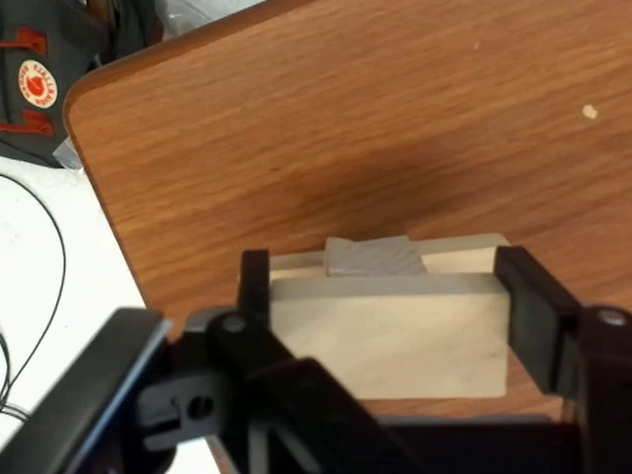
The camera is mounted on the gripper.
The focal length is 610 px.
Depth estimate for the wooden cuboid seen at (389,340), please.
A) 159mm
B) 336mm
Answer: A
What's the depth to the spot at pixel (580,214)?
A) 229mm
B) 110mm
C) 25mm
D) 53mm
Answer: A
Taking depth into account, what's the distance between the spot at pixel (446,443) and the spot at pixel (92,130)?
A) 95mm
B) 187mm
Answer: B
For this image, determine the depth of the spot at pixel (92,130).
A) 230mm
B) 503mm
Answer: A
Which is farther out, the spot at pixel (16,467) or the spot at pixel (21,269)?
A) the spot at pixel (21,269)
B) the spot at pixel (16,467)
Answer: A
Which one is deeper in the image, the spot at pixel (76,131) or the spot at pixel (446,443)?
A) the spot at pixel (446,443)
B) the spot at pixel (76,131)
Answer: B
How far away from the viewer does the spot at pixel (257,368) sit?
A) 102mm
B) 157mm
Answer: A
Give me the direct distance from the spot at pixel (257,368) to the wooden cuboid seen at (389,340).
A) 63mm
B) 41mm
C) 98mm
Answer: A
